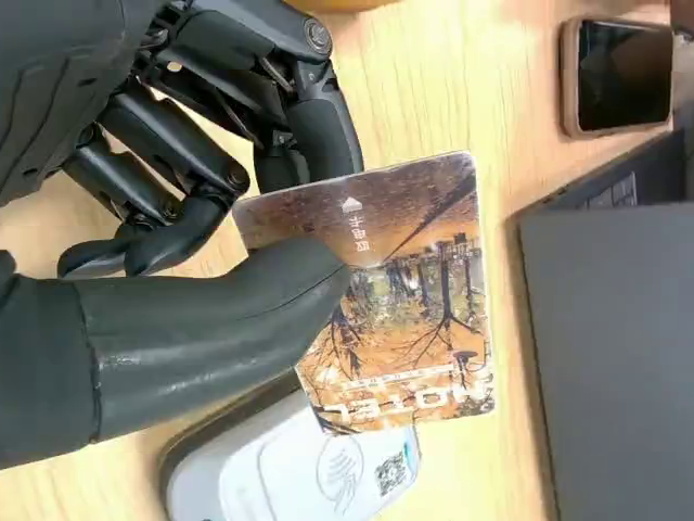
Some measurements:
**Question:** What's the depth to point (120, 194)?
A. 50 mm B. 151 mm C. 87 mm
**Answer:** B.

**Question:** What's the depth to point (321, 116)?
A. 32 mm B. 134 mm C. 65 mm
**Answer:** B.

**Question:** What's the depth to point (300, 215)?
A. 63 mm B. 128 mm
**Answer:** B.

